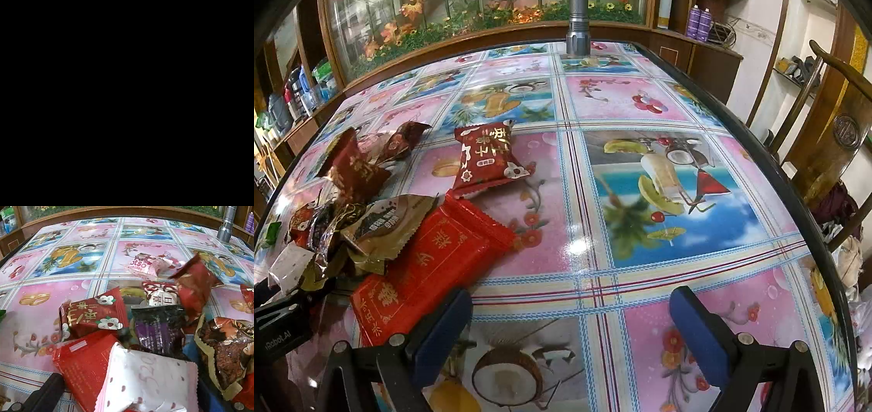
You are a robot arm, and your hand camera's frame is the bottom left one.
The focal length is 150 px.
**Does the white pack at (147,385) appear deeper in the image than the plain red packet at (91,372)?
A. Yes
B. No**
B

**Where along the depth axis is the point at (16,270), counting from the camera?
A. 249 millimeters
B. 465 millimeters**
A

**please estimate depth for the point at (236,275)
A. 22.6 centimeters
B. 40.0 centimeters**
A

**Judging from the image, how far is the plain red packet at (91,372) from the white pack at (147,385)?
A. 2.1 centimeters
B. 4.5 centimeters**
B

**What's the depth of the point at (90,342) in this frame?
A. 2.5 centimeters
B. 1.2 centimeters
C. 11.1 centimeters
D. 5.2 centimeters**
C

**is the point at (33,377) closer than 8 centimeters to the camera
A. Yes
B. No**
B

